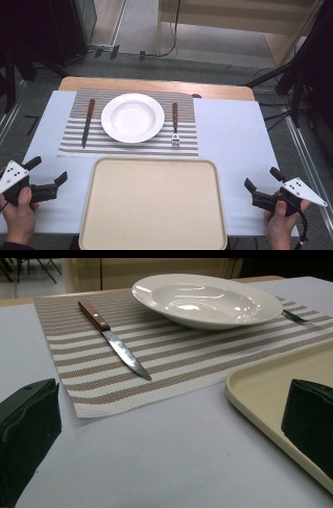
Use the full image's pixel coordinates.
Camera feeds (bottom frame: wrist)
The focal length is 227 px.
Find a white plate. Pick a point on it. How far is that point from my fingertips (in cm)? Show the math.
Where the fingertips would meet: pixel (166, 387), depth ~ 11.2 cm
White plate: pixel (199, 300), depth ~ 38.6 cm
Forward = object depth - fingertip depth = 38.6 - 11.2 = 27.4 cm
Right of the fingertips ~ 8.0 cm
Down from the fingertips ~ -14.4 cm
Straight-line distance = sqrt(forward**2 + right**2 + down**2) = sqrt(27.4**2 + 8.0**2 + (-14.4)**2) = 32.0 cm
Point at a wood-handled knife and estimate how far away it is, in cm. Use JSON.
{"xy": [114, 339], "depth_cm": 26.9}
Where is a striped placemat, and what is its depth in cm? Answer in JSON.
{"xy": [176, 362], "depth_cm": 24.5}
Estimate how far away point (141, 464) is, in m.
0.15
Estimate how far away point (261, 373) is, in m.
0.23
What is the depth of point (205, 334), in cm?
30.4
